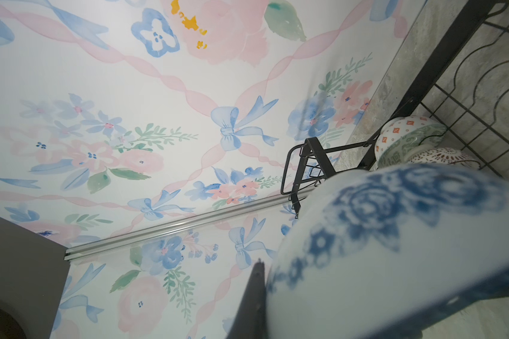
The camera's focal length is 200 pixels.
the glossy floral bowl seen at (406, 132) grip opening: 5.6 centimeters
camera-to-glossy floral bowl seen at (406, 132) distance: 31.7 centimeters
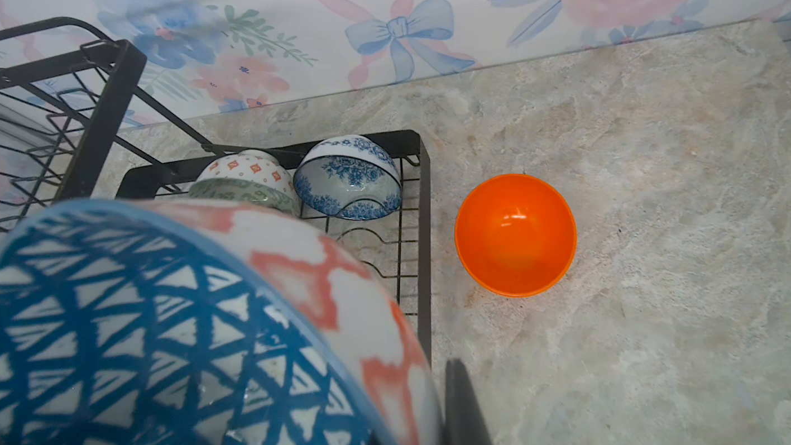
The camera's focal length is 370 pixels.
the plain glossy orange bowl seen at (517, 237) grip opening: 11.4 centimeters
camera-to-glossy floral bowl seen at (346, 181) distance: 45.9 centimeters
